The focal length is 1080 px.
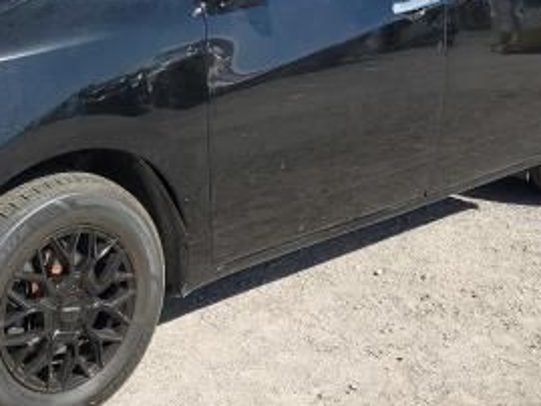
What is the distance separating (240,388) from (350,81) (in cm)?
117

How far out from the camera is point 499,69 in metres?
4.74

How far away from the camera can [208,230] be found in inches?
144

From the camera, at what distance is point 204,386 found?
374cm

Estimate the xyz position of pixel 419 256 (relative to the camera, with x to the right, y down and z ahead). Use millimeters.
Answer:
(665, 237, 5024)

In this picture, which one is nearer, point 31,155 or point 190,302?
point 31,155

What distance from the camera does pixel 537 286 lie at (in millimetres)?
4810

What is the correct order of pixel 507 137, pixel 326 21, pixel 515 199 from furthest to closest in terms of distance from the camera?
pixel 515 199 > pixel 507 137 > pixel 326 21

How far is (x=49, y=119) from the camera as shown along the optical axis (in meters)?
3.06

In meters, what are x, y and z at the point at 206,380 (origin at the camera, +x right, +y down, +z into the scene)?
(-0.22, 0.61, 3.78)

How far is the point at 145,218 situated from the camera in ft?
11.2

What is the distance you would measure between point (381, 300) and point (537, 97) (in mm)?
1290

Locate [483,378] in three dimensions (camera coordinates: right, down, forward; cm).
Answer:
(74, 61, 396)

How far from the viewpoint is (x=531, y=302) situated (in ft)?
15.2

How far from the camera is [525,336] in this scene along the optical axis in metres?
4.33

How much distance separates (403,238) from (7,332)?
2.51 metres

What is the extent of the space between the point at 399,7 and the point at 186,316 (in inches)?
56.8

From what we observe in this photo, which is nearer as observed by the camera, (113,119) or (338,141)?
(113,119)

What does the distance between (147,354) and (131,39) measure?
4.08 ft

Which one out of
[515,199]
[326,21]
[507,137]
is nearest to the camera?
[326,21]

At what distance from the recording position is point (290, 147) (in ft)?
12.5

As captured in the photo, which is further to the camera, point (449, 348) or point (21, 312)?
point (449, 348)

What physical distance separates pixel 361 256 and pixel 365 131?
998mm
